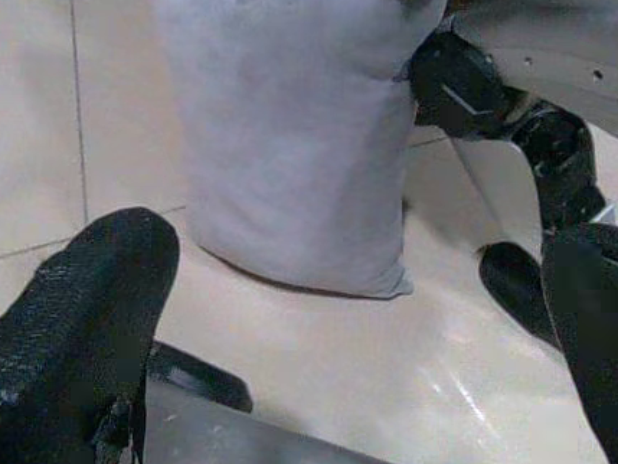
**what is distance of pixel (118,235) to the camera
(in inches)**
3.3 inches

**If you measured from the camera, how much farther would pixel (522,316) be than pixel (607,97)? (in inches)**
12.1 inches

**Work out how far pixel (478,394) is from the camera's viewpoint. (in inches)**
23.8 inches

**What's the distance from my viewpoint to pixel (507,454)? (in inches)**
22.9 inches

**If you measured from the camera, how much farther would pixel (427,237) be than pixel (512,36)? (in inches)**
12.2 inches

